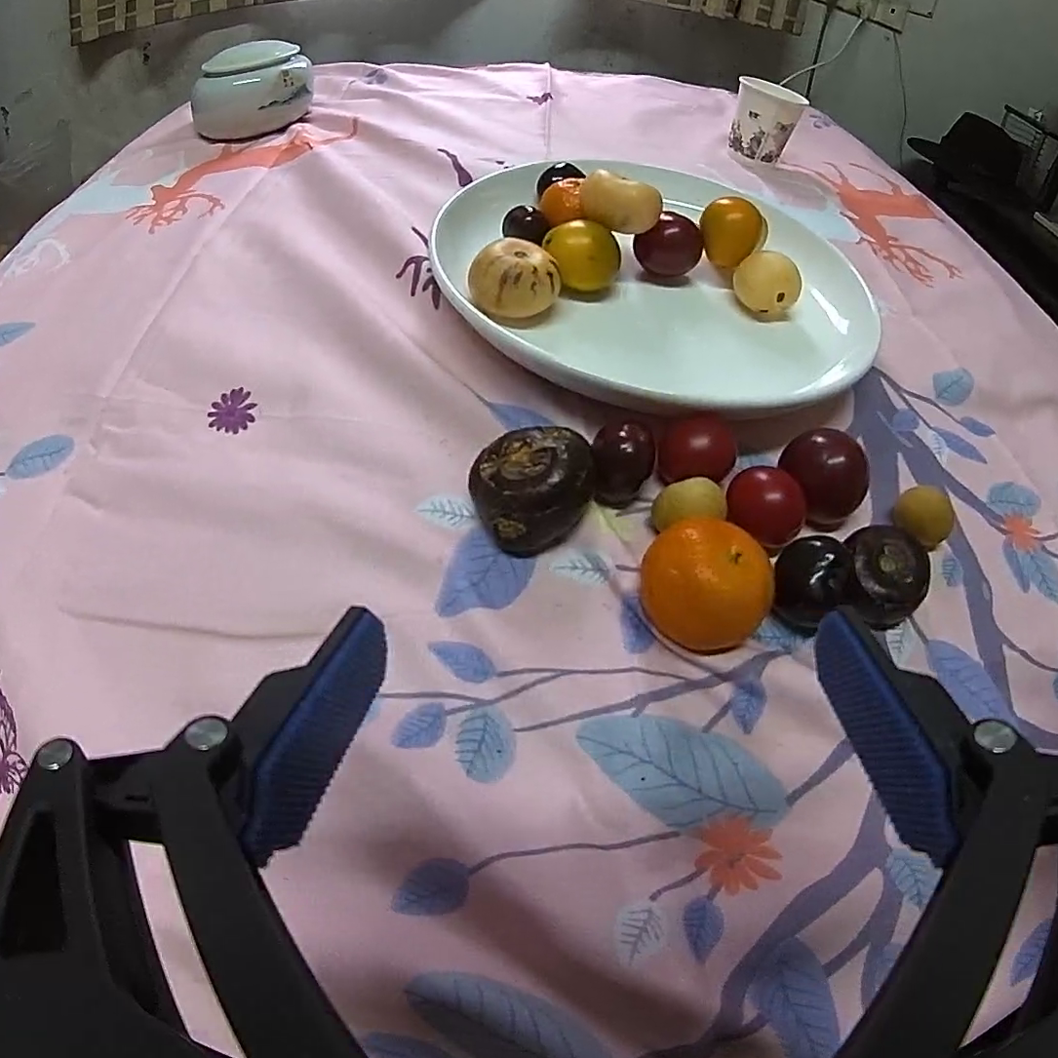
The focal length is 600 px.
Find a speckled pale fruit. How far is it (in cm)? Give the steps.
Position in the image: (769, 284)
Edges: (742, 262), (793, 304)
Apparent size = sqrt((793 - 742)^2 + (304 - 262)^2) = 66 px
Real size ≈ 3.7 cm
Depth = focal length * real size / apparent size = 600 * 3.7 / 66 = 33.6 cm
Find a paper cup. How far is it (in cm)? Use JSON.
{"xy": [769, 112], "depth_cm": 48.7}
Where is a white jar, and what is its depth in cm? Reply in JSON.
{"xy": [254, 90], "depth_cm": 43.0}
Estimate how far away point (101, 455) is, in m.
0.20
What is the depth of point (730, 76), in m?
1.11
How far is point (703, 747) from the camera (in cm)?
17.0
